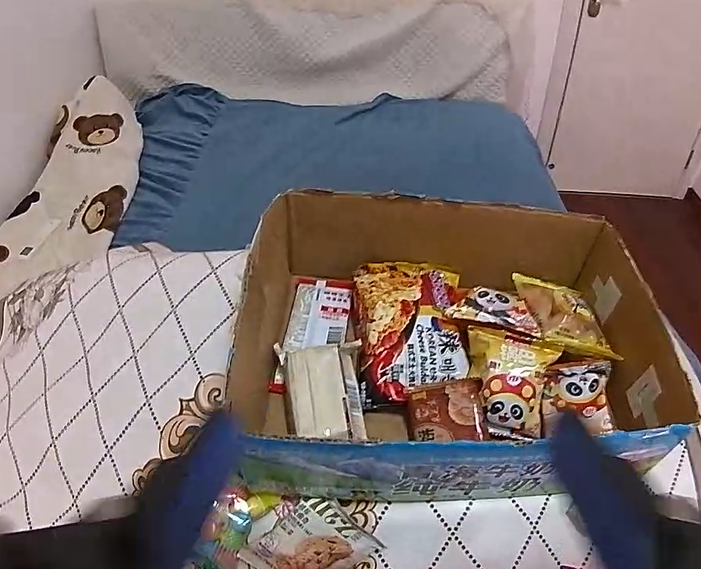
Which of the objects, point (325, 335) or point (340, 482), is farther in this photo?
point (325, 335)

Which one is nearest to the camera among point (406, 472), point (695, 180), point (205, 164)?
point (406, 472)

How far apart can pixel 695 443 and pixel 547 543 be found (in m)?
0.18

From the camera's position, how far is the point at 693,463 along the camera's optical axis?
1.079 feet

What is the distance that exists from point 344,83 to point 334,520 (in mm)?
1460

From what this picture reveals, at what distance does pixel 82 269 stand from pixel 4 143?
859mm

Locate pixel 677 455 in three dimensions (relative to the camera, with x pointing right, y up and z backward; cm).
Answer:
(29.1, -15.7, -33.7)

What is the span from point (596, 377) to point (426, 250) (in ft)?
0.66

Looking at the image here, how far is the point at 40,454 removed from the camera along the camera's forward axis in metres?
0.36

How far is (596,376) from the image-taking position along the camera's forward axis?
14.53 inches

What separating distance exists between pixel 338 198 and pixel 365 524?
0.28 metres

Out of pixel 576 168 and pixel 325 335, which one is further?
pixel 576 168

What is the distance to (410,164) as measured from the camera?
125.1cm

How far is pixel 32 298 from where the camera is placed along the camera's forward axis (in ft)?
1.63

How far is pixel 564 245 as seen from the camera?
0.45 metres

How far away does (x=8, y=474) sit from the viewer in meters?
0.34

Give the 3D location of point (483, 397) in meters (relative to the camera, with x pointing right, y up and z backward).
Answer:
(0.105, -0.090, -0.364)

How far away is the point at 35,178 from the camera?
44.95 inches

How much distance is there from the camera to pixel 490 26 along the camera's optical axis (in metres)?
1.35

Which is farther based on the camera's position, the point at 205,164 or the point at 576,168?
the point at 576,168

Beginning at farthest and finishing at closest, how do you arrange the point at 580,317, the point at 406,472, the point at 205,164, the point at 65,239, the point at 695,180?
1. the point at 695,180
2. the point at 205,164
3. the point at 65,239
4. the point at 580,317
5. the point at 406,472

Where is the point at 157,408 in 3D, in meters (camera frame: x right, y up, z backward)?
(-0.170, -0.108, -0.384)

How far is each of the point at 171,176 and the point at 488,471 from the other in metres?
1.21
